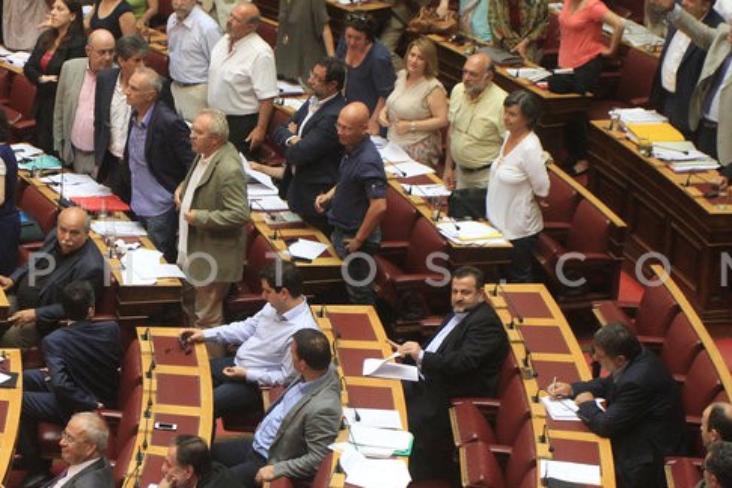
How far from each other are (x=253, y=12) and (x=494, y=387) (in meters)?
3.33

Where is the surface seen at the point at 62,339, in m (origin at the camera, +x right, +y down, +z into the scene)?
(-1.55, 0.49, 8.98)

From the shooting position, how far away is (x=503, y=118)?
1039 cm

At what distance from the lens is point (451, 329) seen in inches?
356

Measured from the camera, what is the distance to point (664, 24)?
1304 cm

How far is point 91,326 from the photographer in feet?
29.8

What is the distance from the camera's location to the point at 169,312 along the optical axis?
975cm

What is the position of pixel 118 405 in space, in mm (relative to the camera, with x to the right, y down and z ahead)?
(-1295, 847, 9203)

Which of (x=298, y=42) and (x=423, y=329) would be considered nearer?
(x=423, y=329)

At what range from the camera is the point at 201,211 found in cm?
972

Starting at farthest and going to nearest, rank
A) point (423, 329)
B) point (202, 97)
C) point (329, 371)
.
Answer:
point (202, 97), point (423, 329), point (329, 371)

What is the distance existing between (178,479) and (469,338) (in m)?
2.09

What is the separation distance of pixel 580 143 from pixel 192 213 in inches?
142

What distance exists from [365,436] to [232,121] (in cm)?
395

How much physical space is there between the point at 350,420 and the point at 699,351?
1773mm

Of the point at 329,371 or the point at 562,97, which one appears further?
the point at 562,97

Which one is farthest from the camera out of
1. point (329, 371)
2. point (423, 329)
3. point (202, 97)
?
point (202, 97)

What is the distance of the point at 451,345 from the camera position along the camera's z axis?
899 centimetres

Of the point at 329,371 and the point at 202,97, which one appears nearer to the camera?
the point at 329,371

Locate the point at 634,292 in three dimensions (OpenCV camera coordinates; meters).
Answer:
(1.69, 0.31, 11.23)

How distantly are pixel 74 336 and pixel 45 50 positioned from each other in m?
3.71

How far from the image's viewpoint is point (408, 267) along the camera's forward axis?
10.2m

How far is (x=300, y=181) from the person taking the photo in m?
10.6
